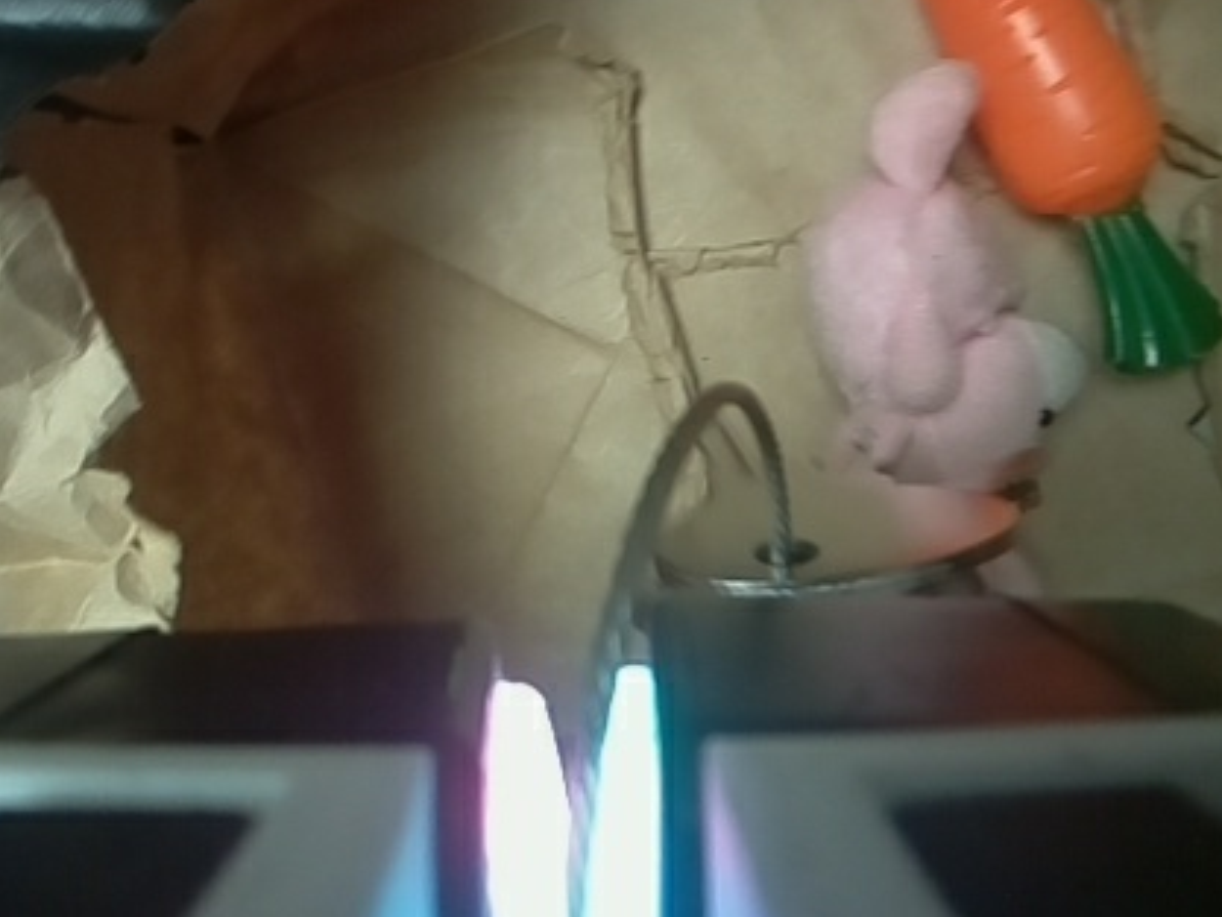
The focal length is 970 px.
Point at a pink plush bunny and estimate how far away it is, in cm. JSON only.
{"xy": [953, 388], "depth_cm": 16.3}
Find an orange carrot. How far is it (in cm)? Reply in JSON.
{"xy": [1065, 112], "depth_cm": 16.6}
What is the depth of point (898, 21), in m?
0.191
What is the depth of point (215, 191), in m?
0.218
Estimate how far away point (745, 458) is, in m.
0.202
